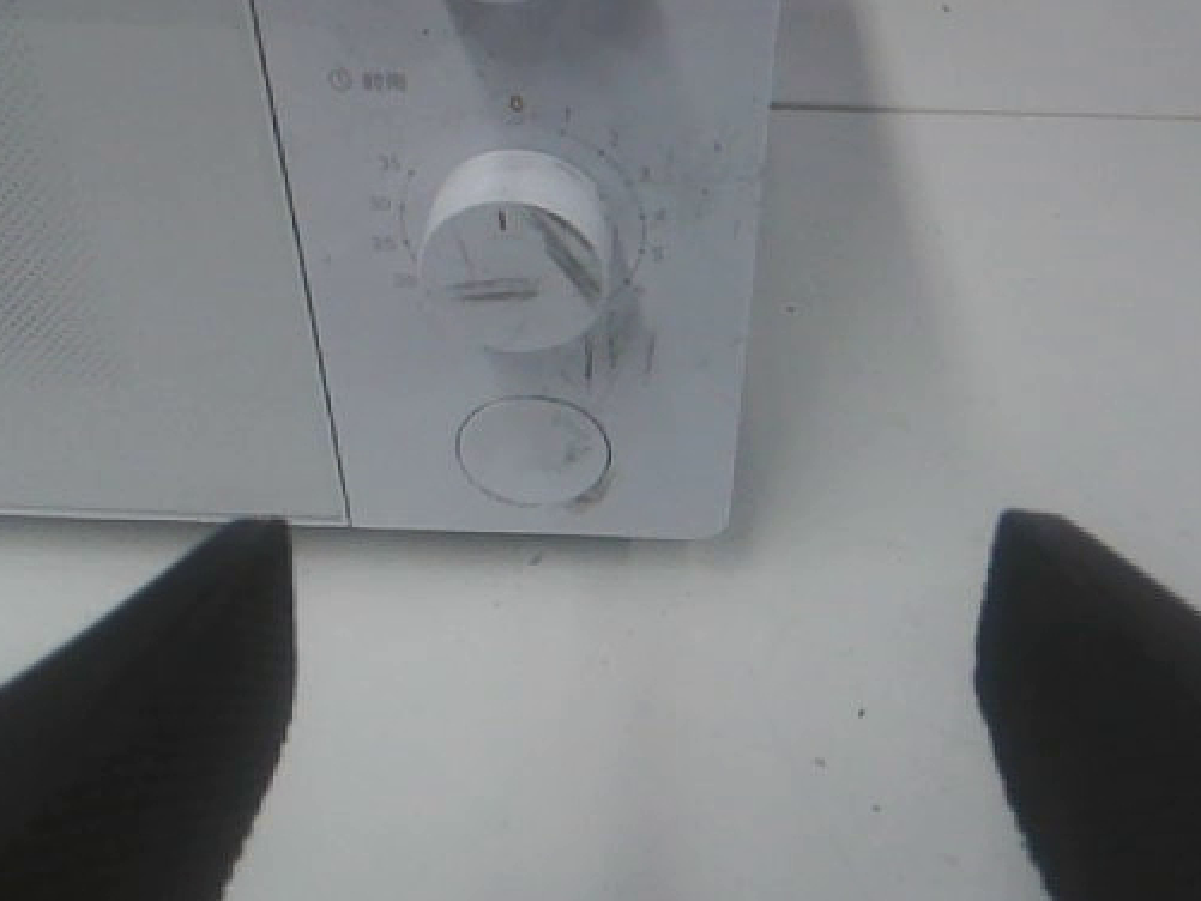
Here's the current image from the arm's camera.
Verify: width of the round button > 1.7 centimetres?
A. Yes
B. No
A. Yes
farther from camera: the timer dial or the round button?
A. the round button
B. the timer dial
A. the round button
